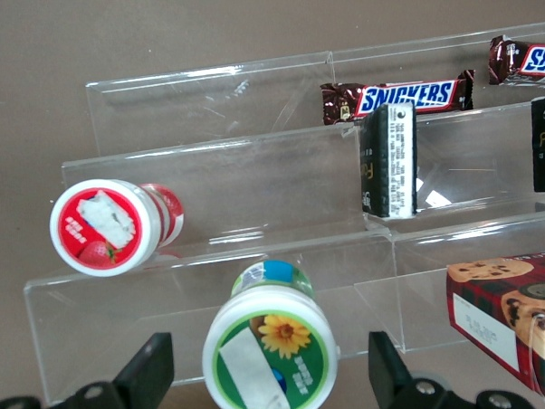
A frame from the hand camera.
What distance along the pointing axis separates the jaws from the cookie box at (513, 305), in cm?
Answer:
Approximately 0.5 cm.
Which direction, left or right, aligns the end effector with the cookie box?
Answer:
Right for the cookie box.
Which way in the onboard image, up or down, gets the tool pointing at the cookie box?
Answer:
Should be up.
